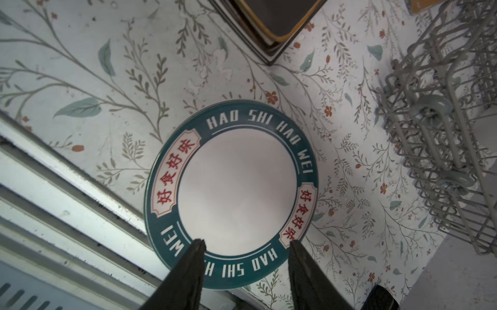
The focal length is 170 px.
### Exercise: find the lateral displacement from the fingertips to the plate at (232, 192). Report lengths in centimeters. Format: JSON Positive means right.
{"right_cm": -1.4}

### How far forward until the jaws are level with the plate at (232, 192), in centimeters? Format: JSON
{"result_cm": 9.5}

